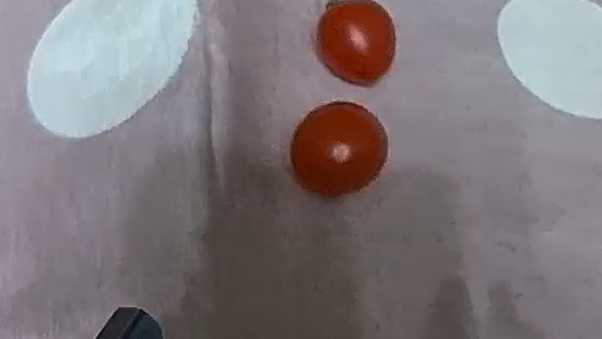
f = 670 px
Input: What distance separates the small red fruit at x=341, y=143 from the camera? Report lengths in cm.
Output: 20.1 centimetres.
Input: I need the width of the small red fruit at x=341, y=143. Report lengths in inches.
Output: 1.2 inches.
